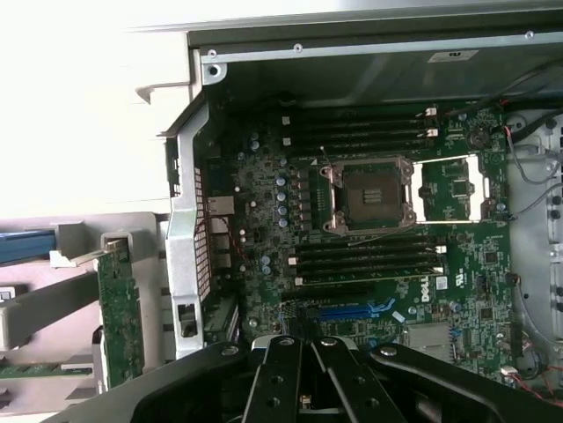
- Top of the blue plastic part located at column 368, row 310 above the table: 2.5 centimetres
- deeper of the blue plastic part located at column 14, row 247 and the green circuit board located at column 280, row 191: the green circuit board
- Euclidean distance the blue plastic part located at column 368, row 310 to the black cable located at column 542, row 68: 25.4 centimetres
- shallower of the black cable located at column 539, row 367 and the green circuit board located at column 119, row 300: the green circuit board
